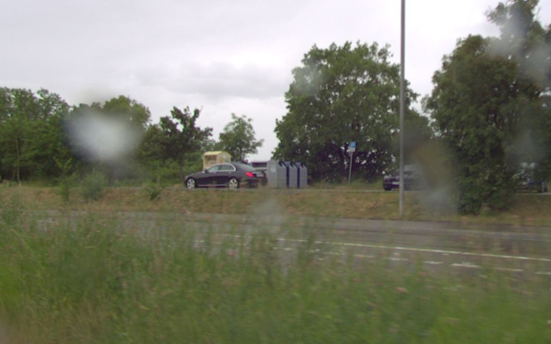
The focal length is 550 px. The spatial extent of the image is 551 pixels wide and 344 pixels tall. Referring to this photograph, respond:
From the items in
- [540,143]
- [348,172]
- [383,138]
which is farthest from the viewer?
[348,172]

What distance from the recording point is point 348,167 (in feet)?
141

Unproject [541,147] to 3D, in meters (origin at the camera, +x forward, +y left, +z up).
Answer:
(16.75, -8.37, 0.74)

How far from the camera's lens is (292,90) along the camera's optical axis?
3850 cm

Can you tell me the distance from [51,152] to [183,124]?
1146 centimetres

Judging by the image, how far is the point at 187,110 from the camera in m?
37.3

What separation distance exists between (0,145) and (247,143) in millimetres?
20575

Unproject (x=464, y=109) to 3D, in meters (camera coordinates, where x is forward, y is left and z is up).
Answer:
(16.93, -5.94, 1.92)

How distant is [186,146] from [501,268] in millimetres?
28722

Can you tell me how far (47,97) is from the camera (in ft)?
249

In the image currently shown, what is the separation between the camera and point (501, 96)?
55.7ft

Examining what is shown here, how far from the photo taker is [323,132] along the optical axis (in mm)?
36152

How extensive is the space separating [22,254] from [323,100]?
96.6ft

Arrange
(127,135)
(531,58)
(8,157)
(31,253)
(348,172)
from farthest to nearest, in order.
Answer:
(8,157) → (348,172) → (127,135) → (531,58) → (31,253)

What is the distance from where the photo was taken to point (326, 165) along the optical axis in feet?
128

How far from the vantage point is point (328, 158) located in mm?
42479

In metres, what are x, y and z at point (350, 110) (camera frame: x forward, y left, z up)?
(35.25, -4.88, 3.85)

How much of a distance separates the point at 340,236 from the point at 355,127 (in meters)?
34.5

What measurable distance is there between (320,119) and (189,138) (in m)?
8.46

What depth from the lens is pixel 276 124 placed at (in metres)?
39.6

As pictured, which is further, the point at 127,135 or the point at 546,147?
the point at 127,135

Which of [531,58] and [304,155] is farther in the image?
[304,155]

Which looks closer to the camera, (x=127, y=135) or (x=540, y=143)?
(x=540, y=143)
